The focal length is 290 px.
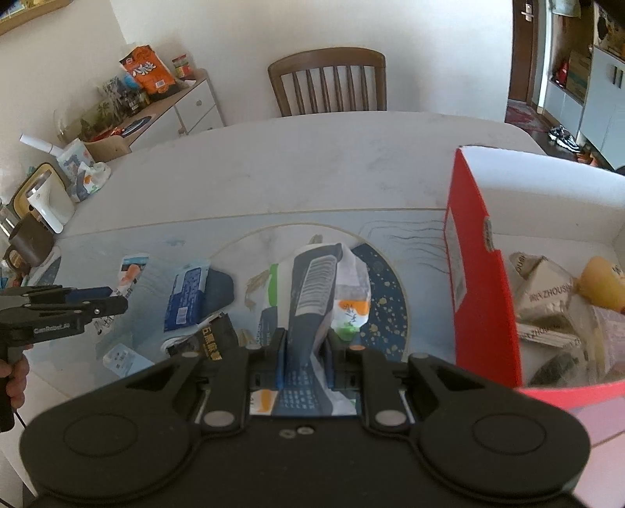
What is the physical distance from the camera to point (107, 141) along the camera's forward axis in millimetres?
625

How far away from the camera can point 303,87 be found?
3.307ft

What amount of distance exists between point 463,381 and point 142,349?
1.030 ft

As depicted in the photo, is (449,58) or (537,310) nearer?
(537,310)

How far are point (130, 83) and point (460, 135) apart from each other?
121.1cm

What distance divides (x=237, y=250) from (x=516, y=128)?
560mm

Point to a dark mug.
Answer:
[27,242]

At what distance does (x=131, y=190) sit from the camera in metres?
0.51

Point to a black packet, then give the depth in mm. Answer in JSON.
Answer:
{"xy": [217, 340], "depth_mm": 236}

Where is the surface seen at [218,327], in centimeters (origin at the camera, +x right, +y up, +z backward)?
(-7.9, -5.3, -24.7)

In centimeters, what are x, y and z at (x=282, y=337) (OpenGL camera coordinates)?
(-0.9, -2.7, -11.0)

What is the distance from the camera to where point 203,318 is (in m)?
0.29

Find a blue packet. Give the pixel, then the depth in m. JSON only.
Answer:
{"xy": [184, 297], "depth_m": 0.289}

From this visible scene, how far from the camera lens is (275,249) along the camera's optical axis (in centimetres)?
32.7

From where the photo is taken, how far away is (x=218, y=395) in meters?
0.06

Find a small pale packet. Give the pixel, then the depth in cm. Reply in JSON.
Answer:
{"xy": [121, 358], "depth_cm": 23.8}

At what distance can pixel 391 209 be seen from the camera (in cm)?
33.3

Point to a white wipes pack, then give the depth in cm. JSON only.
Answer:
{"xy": [316, 281], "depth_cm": 12.7}

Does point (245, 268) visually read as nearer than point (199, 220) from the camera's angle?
Yes

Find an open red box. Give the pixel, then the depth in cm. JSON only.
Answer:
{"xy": [481, 293], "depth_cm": 17.0}

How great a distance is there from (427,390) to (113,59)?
1.44m

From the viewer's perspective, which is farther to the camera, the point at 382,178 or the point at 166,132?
the point at 166,132

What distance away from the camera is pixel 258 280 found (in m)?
0.31
